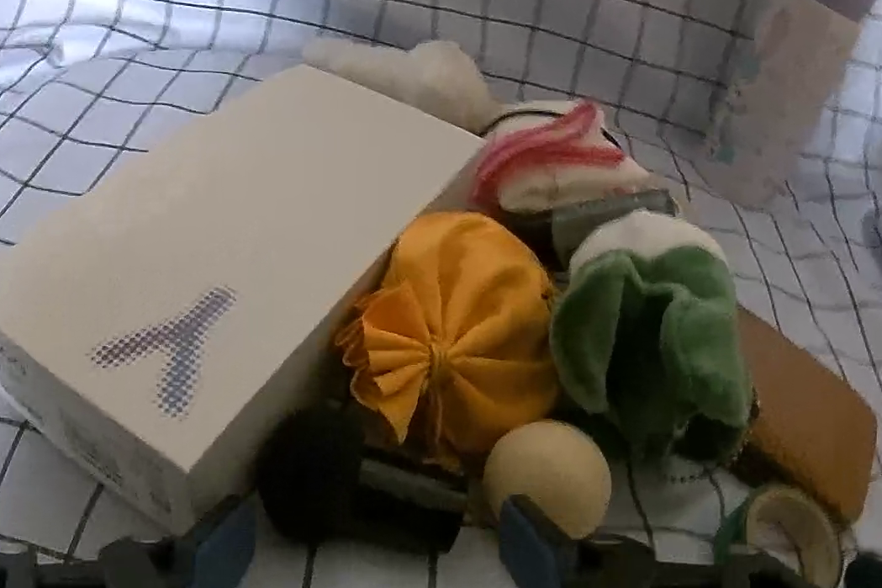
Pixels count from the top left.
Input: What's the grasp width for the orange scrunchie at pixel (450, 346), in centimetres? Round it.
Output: 6cm
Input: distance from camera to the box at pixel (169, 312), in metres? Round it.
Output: 0.15m
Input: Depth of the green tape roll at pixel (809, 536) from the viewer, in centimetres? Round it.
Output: 18cm
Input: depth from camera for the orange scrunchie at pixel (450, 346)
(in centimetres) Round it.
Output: 17cm
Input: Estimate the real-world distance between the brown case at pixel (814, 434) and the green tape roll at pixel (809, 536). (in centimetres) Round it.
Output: 4cm
